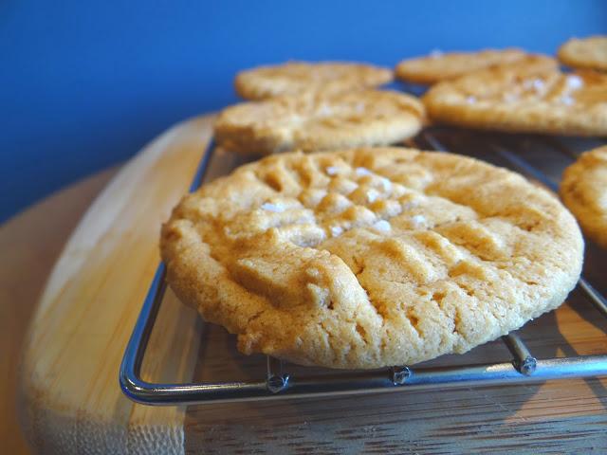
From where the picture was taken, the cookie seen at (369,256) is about 0.133 m away.
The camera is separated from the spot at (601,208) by 0.148 m.
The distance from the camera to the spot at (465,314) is 0.120 m.
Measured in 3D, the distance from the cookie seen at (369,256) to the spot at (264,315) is 0.022 m.
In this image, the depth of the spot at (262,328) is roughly 0.122 m.
